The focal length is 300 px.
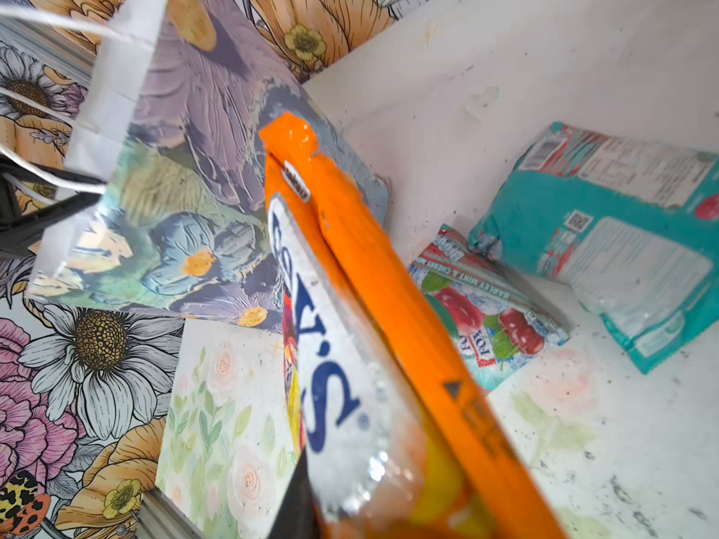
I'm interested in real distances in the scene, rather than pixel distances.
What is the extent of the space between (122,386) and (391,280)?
0.673 meters

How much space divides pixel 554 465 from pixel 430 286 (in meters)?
0.148

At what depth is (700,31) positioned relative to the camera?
0.769 feet

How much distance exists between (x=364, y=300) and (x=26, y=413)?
0.665m

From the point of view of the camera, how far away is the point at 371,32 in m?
0.456

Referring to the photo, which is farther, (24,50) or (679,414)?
(24,50)

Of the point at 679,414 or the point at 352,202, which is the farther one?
the point at 679,414

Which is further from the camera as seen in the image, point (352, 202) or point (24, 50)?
point (24, 50)

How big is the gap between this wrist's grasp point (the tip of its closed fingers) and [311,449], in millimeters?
25

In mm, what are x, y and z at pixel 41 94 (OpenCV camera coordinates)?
(-525, -270, 481)

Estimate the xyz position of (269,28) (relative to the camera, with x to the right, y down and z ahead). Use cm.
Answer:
(-13.6, -33.6, 45.8)

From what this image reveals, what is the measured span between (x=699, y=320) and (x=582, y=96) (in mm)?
185

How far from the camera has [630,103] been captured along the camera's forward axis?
0.248 meters

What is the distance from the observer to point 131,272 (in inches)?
6.20

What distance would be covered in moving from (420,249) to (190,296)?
22.1cm

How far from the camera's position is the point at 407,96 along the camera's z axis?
1.252ft

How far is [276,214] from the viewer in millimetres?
106

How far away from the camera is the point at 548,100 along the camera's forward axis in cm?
28.3

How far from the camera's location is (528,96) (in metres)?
0.294

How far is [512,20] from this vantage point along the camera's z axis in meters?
0.323

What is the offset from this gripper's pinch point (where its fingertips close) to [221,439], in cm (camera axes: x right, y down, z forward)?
(-20.6, 18.8, 34.8)

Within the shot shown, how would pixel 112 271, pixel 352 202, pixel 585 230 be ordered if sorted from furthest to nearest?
pixel 585 230, pixel 112 271, pixel 352 202

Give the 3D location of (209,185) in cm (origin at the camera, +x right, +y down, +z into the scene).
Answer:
(-8.1, -4.2, 16.0)

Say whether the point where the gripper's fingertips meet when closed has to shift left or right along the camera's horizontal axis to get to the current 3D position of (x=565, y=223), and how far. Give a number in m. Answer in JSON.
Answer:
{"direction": "right", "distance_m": 0.145}

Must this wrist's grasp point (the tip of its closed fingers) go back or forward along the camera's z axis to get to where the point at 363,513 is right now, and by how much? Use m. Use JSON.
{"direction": "back", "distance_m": 0.033}

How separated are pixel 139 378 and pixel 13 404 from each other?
0.541ft

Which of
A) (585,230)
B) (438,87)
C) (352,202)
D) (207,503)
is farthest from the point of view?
(207,503)
